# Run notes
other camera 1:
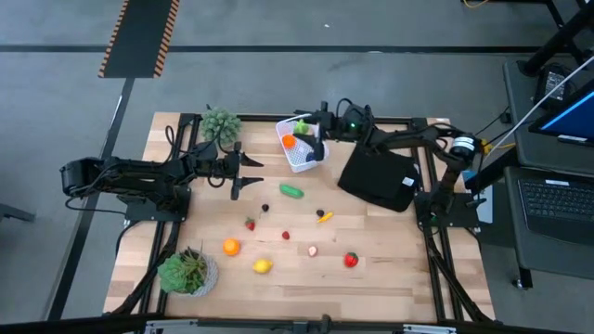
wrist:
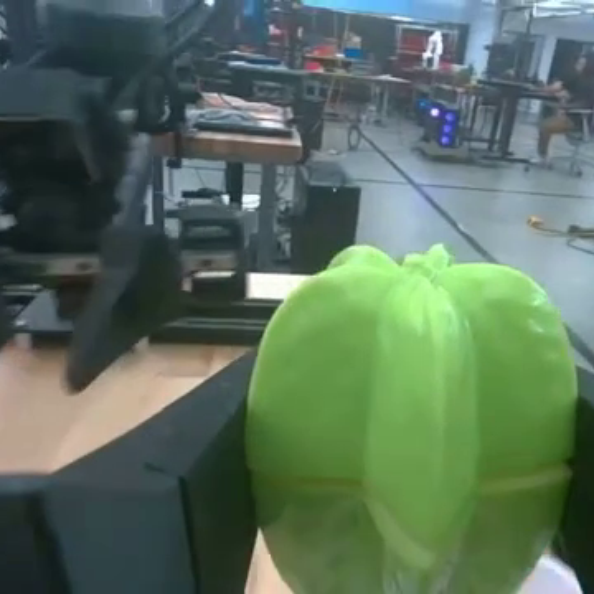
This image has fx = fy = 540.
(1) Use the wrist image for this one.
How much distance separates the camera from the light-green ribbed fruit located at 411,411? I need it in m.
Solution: 0.073 m, roughly.
